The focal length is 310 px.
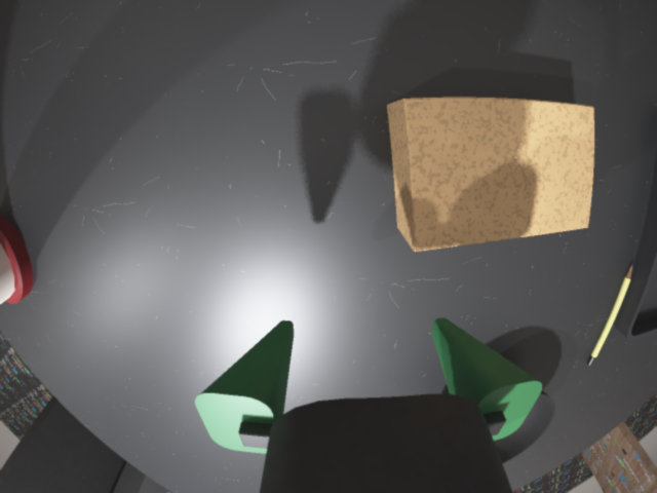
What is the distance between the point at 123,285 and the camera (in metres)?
0.21

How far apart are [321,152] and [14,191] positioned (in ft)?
0.93

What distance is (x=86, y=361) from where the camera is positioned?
25.0 cm

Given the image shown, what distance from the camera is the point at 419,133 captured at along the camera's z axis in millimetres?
137

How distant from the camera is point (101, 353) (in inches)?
9.62

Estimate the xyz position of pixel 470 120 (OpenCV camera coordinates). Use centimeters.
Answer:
(6.9, -6.1, 13.5)

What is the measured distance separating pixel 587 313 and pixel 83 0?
0.52 meters

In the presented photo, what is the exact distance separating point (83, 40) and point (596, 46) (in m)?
0.39

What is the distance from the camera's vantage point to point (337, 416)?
7.8 centimetres

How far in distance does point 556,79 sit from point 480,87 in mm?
68

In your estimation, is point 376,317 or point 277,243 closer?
point 277,243

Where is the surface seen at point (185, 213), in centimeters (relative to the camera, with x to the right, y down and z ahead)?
(-9.6, -2.2, 19.5)

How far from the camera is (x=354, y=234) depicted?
20.2cm

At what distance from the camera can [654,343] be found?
263 mm

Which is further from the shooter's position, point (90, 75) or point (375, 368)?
point (375, 368)

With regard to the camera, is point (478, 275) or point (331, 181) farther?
point (478, 275)

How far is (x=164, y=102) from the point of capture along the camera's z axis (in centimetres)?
16.8
